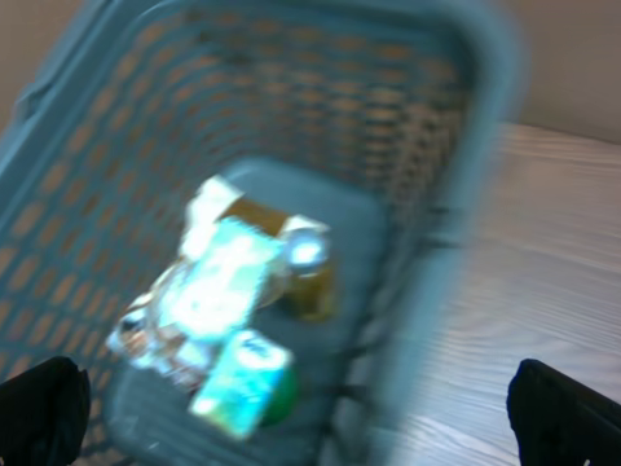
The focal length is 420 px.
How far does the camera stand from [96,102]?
31.6 cm

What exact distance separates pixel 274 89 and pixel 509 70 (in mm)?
218

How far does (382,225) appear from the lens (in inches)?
18.92

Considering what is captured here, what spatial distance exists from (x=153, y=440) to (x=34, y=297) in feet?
0.662

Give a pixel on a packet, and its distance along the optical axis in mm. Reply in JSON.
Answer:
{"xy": [220, 285], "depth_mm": 421}

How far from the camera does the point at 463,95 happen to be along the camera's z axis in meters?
0.267

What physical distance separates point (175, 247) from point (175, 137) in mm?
130

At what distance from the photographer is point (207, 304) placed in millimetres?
413

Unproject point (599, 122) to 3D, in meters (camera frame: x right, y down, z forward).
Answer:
(0.343, -0.132, 0.518)

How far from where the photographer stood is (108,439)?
16.17 inches

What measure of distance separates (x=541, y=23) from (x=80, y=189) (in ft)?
1.531

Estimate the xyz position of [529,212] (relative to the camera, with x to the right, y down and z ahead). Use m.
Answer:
(0.257, -0.024, 0.509)

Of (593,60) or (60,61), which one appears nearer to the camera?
(60,61)

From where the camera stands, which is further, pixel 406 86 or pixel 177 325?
pixel 177 325

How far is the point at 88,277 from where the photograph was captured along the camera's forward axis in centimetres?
36.5

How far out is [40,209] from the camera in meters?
0.298

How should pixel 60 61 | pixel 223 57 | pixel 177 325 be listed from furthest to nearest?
pixel 177 325, pixel 223 57, pixel 60 61

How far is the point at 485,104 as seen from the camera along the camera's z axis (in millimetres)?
233
